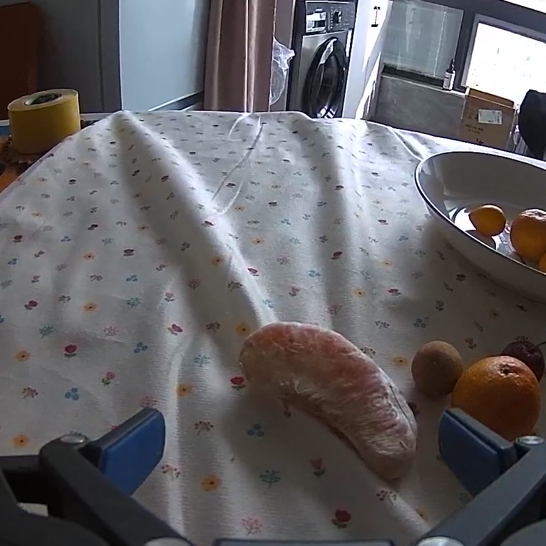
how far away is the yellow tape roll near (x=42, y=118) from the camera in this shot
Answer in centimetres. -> Looks like 38.9 cm.
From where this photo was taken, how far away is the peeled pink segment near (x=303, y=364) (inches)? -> It's roughly 7.8 in from the lens.
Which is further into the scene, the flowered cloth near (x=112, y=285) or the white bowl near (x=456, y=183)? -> Looks like the white bowl.
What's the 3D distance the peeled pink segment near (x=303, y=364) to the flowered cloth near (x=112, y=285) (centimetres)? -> Looks like 12.7 cm.
